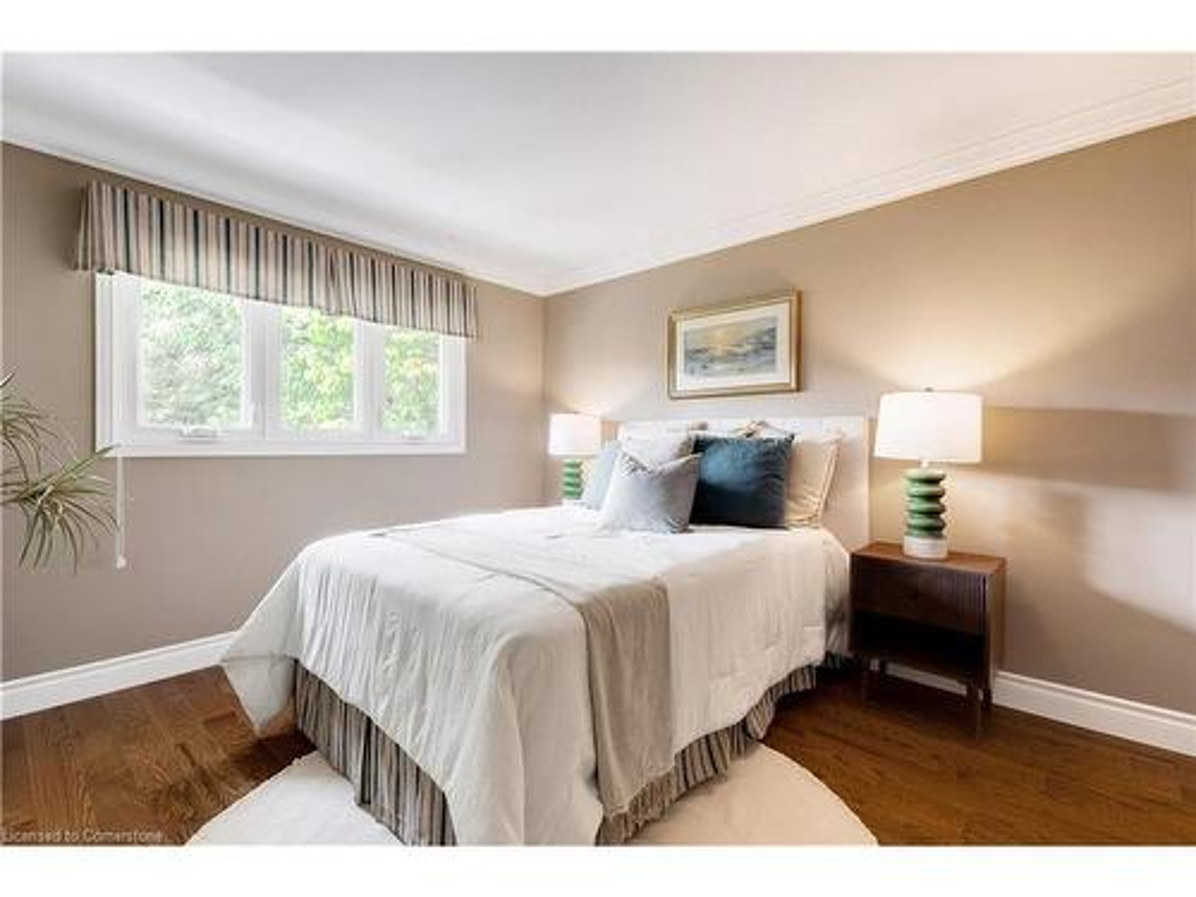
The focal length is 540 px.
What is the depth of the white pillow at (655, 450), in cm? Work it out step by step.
Edge pixels: (620, 447), (692, 444)
True size ≈ 36.1 cm
Size in pixels = sqrt((692 - 620)^2 + (447 - 444)^2) = 72 px
Distance = focal length * true size / size in pixels = 540 * 36.1 / 72 = 270.8 cm
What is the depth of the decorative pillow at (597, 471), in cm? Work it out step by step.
Edge pixels: (613, 440), (589, 509)
True size ≈ 39.2 cm
Size in pixels = sqrt((613 - 589)^2 + (509 - 440)^2) = 73 px
Distance = focal length * true size / size in pixels = 540 * 39.2 / 73 = 290.0 cm
